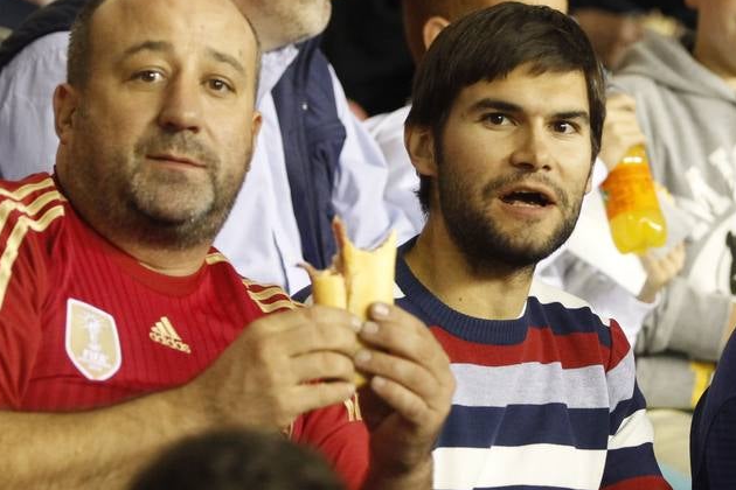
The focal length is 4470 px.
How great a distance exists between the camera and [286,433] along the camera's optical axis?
5417 mm

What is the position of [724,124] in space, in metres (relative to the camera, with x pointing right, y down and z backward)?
(0.73, -0.25, -9.15)

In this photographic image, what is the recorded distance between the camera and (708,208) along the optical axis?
894 centimetres

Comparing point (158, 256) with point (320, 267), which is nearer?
point (158, 256)

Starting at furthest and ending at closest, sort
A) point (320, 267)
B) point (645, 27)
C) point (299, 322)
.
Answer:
1. point (645, 27)
2. point (320, 267)
3. point (299, 322)

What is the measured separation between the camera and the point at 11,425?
4.93m

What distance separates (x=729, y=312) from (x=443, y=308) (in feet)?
7.70

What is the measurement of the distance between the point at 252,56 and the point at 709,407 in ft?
2.79

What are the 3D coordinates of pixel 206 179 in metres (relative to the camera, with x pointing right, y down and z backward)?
(-0.20, -0.08, -5.59)

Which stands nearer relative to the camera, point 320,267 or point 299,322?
point 299,322

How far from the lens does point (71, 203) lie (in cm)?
565

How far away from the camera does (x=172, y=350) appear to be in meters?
5.45

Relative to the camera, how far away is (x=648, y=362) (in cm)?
833

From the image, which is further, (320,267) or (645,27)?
(645,27)

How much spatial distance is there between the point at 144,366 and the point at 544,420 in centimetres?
78

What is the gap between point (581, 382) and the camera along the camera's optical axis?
6.08 m

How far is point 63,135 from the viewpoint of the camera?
5758 mm

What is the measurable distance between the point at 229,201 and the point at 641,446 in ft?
2.67

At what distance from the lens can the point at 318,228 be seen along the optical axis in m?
8.09

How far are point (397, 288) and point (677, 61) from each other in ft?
11.1

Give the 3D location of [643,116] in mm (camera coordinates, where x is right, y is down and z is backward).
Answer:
(559, -262, -9072)

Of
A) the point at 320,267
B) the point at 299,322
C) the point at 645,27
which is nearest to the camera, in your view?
the point at 299,322

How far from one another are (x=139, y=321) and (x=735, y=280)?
11.7 feet
